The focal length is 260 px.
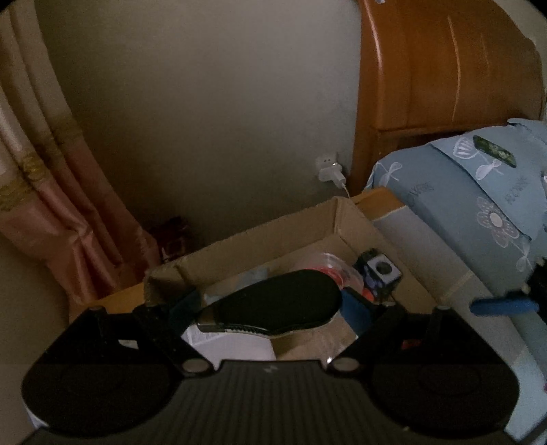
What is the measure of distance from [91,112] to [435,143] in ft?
3.219

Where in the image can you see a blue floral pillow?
(516,191)

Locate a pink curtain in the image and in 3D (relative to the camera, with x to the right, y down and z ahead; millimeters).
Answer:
(68, 205), at (-346, -42, 328)

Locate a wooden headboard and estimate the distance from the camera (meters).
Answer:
(444,68), 0.528 meters

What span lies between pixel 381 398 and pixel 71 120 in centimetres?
55.5

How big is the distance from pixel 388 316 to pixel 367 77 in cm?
66.4

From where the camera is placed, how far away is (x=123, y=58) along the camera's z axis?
1.387 ft

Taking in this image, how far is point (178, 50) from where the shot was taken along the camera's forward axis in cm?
46.9

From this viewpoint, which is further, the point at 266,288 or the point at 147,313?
the point at 266,288

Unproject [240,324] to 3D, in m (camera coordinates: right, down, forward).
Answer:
(-0.017, 0.049, 0.125)

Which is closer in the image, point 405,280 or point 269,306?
point 269,306

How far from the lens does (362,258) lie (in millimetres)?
250

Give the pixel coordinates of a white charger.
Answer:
(330, 169)

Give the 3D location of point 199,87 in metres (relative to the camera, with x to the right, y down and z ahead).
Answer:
(-0.187, -0.364, 0.557)

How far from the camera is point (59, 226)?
0.332 meters

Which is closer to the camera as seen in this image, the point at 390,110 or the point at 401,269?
the point at 401,269

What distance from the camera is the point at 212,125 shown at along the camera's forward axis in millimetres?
643

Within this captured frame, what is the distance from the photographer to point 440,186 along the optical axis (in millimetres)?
553

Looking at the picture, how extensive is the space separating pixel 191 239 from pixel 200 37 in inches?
25.14

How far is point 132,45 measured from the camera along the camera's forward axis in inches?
16.19

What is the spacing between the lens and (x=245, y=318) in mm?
128
